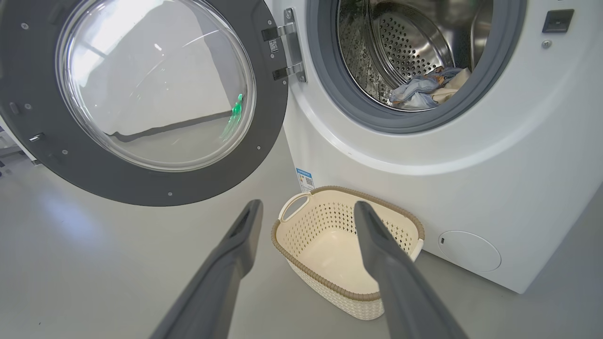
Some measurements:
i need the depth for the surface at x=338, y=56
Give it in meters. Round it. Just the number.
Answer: 0.48
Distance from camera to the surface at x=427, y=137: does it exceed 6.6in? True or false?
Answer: true
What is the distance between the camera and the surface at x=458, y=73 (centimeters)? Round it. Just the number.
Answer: 44
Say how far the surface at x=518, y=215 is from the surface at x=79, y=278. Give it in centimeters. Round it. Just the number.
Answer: 104
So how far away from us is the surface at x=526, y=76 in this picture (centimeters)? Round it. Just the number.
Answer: 25
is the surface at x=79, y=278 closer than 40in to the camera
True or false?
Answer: true
